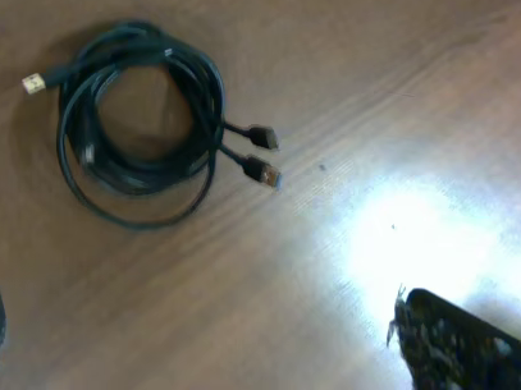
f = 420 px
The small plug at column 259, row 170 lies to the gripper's right.
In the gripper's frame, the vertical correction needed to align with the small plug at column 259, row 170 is 2.9 inches down.
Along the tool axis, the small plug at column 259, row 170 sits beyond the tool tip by 8.2 inches.
